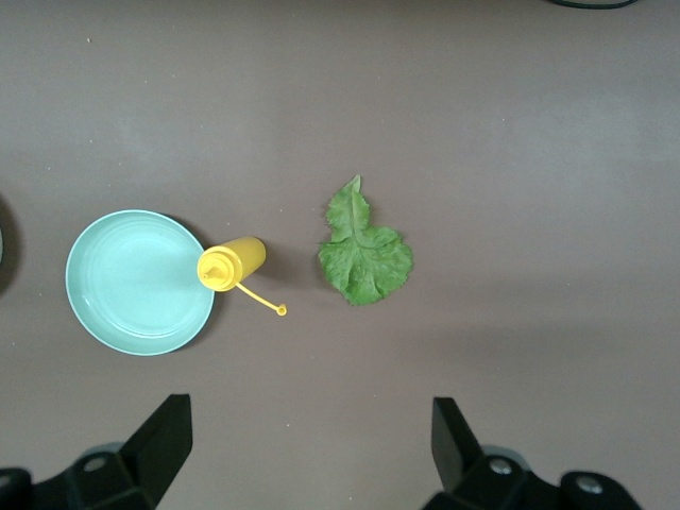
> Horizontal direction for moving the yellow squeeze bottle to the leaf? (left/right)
Right.
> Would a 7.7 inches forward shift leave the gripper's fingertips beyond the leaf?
No.
